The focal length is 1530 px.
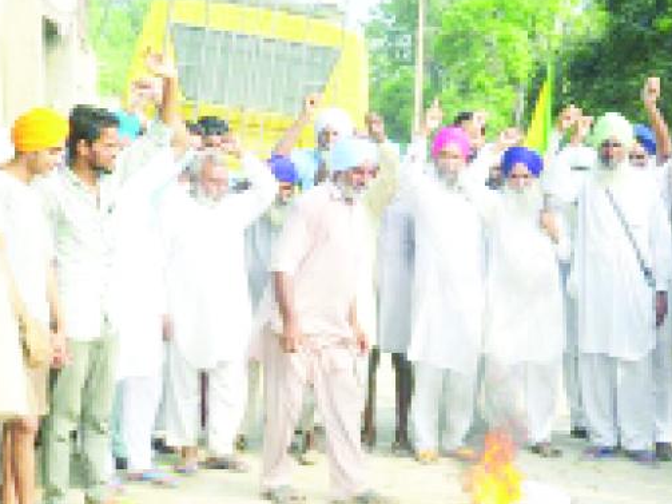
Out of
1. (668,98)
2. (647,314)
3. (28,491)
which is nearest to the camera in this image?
(28,491)

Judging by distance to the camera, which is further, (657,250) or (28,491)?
(657,250)

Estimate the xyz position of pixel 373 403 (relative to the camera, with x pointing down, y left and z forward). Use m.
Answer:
(1.00, -0.25, 10.16)

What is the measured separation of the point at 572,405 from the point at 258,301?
7.80 ft

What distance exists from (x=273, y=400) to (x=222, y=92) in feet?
31.4

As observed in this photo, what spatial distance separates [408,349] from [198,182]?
1.89 metres

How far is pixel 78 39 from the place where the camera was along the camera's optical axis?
86.8 ft

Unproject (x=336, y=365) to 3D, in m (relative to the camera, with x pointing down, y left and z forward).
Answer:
(0.60, 0.00, 8.07)

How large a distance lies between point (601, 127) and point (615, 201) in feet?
1.68

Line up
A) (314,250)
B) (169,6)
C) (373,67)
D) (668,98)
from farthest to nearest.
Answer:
(373,67), (668,98), (169,6), (314,250)

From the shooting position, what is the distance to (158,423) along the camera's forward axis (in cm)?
920

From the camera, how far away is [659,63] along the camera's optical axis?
27871 mm

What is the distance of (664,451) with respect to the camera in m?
9.83

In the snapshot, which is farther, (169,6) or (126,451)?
(169,6)

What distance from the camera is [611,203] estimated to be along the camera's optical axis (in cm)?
991

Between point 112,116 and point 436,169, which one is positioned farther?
point 436,169

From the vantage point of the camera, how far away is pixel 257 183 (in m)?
8.77

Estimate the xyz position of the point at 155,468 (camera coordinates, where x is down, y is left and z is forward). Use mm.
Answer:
(1243, 1035, 8816)

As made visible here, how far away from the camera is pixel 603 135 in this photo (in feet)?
32.6

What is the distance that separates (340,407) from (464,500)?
0.91m

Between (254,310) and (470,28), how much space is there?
37.6m

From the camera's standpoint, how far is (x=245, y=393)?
9.33m

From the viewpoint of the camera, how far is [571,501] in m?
8.16
